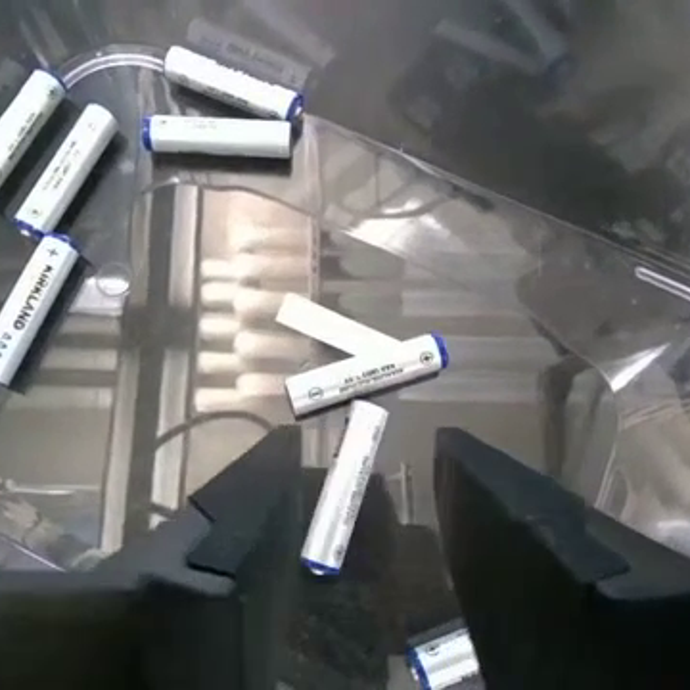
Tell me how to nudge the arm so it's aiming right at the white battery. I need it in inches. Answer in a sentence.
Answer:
In its own frame, the gripper should go toward the white battery by 0.1 inches left and 1.3 inches down.
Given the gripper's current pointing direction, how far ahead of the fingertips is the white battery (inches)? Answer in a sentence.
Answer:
Only counting the approach direction, the white battery is forward of the fingertip plane by 1.7 inches.
